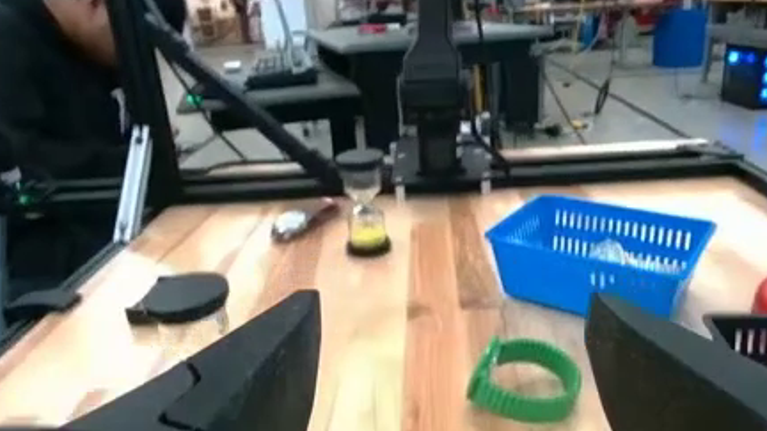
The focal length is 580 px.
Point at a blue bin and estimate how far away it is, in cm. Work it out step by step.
Position in the image: (551, 284)
Endpoints: (489, 241), (692, 276)
Size in pixels = sqrt((692 - 489)^2 + (276 - 241)^2) = 206 px
Real size ≈ 14.9 cm
Depth = focal length * real size / size in pixels = 580 * 14.9 / 206 = 42.0 cm
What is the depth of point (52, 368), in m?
0.43
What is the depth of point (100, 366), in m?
0.43
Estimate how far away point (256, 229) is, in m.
0.66
